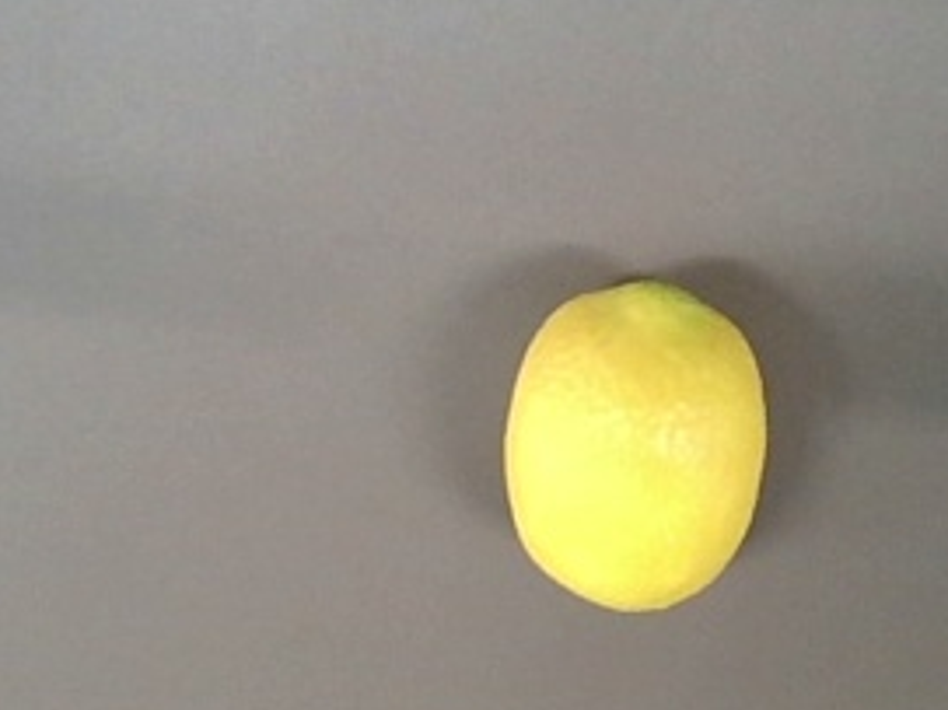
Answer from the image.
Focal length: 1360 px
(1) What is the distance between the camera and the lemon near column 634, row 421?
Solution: 30.8 centimetres
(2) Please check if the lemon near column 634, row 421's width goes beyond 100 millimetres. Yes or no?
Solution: no
